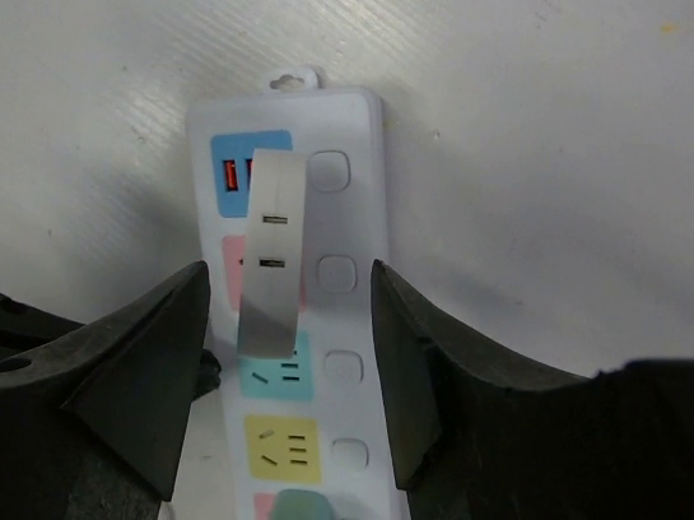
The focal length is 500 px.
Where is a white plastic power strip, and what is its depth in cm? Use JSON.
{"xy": [304, 421], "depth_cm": 21.9}
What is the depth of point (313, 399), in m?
0.215
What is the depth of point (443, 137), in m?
0.209
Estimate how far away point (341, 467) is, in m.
0.219
